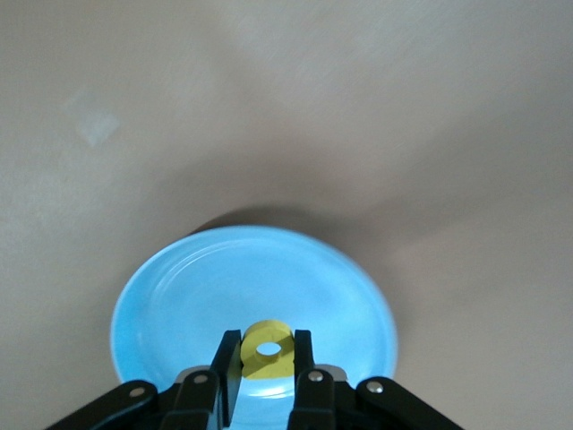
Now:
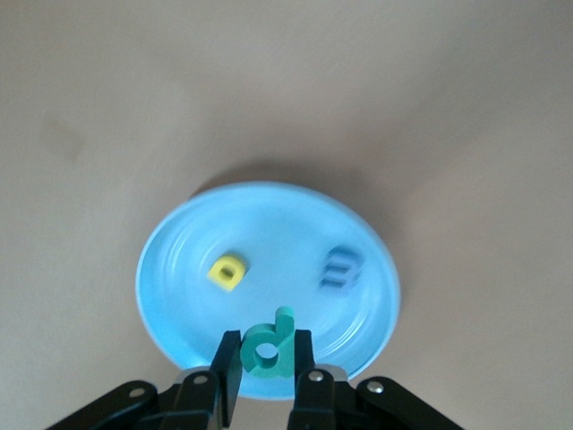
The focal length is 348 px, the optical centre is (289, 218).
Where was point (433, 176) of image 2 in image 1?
[453, 273]
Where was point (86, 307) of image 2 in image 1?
[40, 305]
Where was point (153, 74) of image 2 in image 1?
[222, 92]
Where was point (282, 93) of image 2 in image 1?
[344, 154]
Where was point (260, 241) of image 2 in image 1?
[268, 288]
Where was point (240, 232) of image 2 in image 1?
[251, 274]
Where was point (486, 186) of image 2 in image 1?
[495, 296]
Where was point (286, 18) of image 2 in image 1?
[374, 88]
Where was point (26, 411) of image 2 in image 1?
out of view
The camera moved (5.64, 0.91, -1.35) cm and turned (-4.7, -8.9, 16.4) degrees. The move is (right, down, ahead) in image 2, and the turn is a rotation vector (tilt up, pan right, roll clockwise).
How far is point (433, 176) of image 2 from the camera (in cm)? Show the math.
In image 1: (453, 273)
Lens distortion: small
With the camera's turn undone = (453, 273) rotated by (4.7, 8.9, -16.4) degrees = (529, 187)
Shift in x = 529 - 433 = 96 px
Pixels from centre = 529 - 289 = 240 px
Depth = (focal length * move right - pixels from centre * move ahead) / shift = (348 * 5.64 - 240 * (-1.35)) / 96 = (1962.72 - (-324)) / 96 = 2286.72 / 96 = 23.8 cm
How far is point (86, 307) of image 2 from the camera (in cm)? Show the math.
In image 1: (40, 305)
Lens distortion: small
With the camera's turn undone = (40, 305) rotated by (4.7, 8.9, -16.4) degrees = (144, 322)
Shift in x = 144 - 86 = 58 px
Pixels from centre = 144 - 289 = -145 px
Depth = (focal length * move right - pixels from centre * move ahead) / shift = (348 * 5.64 - (-145) * (-1.35)) / 58 = (1962.72 - 195.75) / 58 = 1766.97 / 58 = 30.5 cm
